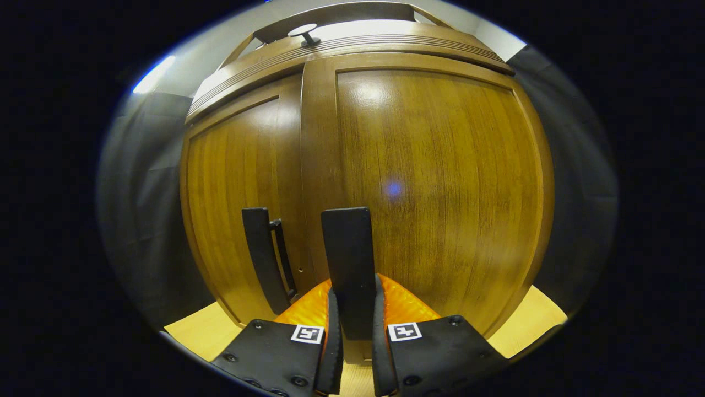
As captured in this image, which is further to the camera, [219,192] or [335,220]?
[219,192]

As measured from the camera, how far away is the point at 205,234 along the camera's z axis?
6.58 inches

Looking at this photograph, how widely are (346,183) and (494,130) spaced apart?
0.151 metres

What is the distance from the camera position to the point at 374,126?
0.127 m

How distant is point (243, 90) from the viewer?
132mm

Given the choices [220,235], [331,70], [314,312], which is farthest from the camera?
[220,235]

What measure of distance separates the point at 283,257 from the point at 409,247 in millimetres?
105

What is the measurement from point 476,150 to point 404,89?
0.279ft

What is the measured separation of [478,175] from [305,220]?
14.7 centimetres

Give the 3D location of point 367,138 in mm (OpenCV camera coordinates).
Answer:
(11, -57, 129)

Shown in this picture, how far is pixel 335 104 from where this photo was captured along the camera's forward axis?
0.122m

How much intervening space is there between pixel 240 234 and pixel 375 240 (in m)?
0.139

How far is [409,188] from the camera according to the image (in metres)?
0.129

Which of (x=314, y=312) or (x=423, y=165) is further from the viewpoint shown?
(x=423, y=165)

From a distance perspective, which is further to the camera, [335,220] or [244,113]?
[244,113]

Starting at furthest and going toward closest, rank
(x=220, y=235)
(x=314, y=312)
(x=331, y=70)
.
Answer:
(x=220, y=235) > (x=331, y=70) > (x=314, y=312)

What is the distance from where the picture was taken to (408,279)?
5.40 inches

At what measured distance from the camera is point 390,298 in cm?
9.5

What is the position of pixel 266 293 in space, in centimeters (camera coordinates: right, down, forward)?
(-7.6, 9.0, 12.1)

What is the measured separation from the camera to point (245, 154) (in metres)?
0.145

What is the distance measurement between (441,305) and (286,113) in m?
0.261

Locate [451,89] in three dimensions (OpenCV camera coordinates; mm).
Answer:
(92, -120, 112)

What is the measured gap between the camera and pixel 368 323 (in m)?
0.097
